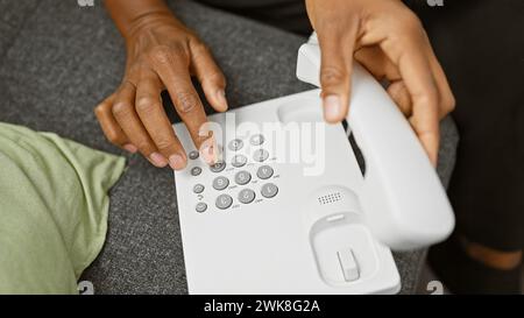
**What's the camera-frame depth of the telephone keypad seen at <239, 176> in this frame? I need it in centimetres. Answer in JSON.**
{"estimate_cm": 69.8}

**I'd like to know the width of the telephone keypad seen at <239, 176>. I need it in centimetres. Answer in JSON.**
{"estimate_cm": 6.8}

